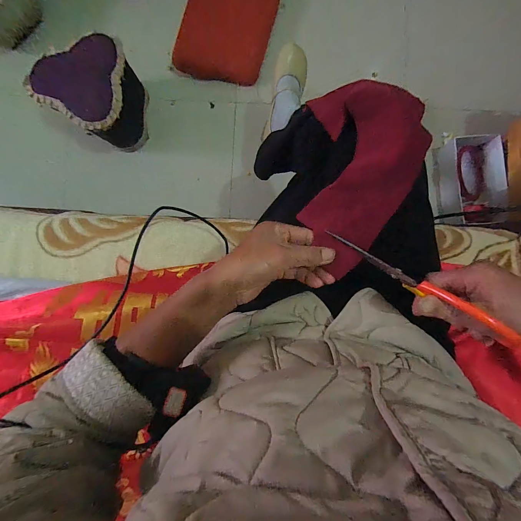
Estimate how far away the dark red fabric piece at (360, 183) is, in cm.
34.4
